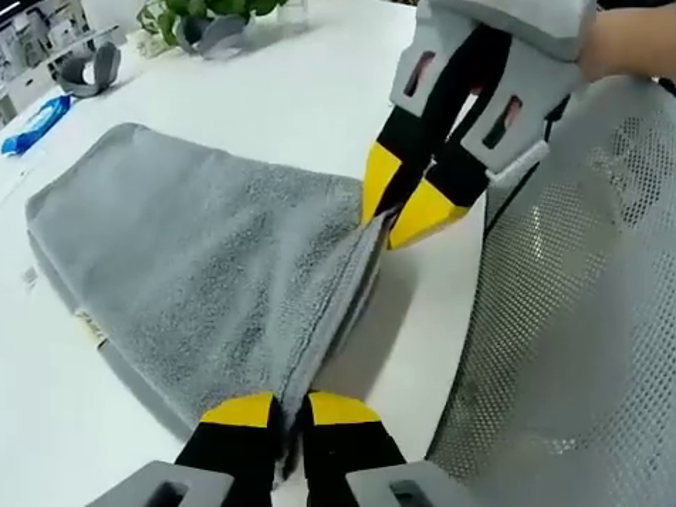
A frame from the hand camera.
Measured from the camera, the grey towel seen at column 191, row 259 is 169 mm away.
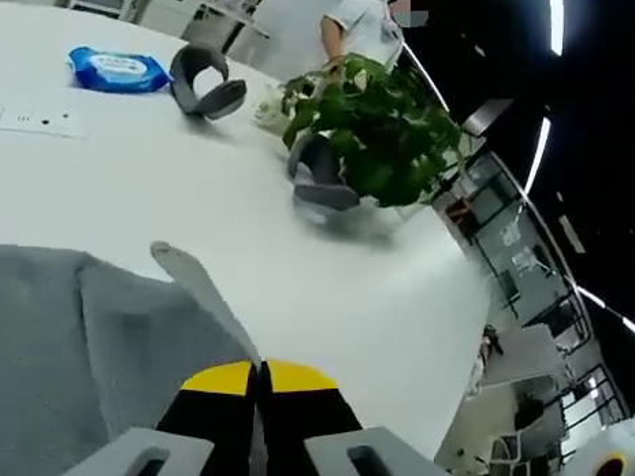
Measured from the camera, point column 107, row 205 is 228 mm away.
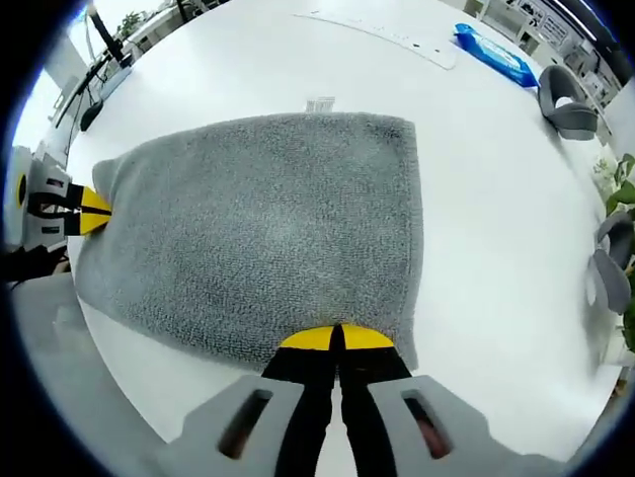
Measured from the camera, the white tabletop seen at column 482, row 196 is 133 mm away.
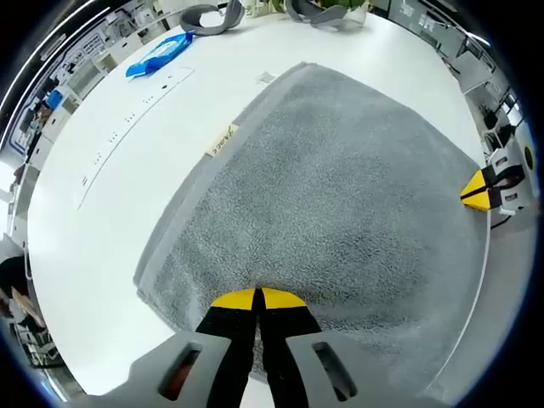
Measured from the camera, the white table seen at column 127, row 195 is 155 mm away.
